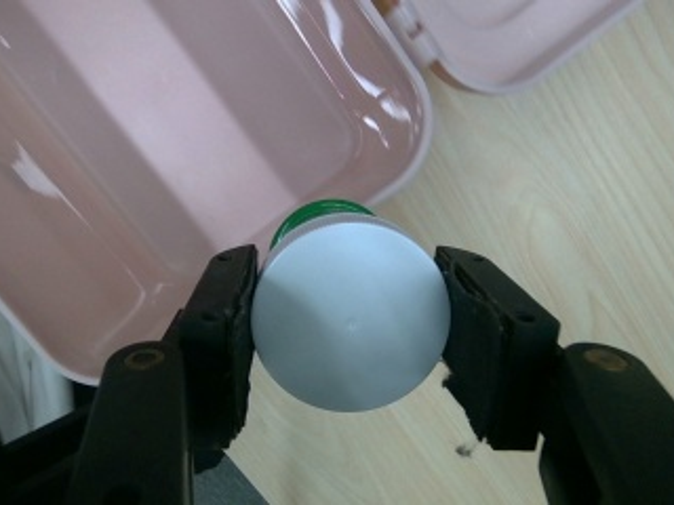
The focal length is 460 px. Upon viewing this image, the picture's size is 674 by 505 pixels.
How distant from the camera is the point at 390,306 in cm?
7.9

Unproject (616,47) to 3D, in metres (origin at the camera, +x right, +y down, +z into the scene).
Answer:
(0.162, -0.120, 0.278)

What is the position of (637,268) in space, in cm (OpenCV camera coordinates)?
(19.1, 1.0, 30.6)

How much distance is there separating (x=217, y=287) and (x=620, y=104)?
29.7 centimetres

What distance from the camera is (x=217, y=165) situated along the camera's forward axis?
266mm

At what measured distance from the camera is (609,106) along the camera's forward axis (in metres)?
0.284

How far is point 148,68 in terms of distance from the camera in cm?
25.2

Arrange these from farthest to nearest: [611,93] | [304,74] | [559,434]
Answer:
[611,93] → [304,74] → [559,434]

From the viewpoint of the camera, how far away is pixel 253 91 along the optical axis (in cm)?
26.0

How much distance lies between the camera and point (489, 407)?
0.225 ft

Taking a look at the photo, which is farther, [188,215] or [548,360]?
[188,215]

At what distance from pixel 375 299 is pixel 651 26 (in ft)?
0.981

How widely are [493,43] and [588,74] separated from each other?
14.8cm

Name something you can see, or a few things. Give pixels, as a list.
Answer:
- green band (323, 211)

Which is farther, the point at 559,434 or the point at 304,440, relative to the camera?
the point at 304,440

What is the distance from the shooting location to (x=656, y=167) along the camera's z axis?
0.294 metres

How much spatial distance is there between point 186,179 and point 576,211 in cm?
24.0

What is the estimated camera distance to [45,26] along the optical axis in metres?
0.242
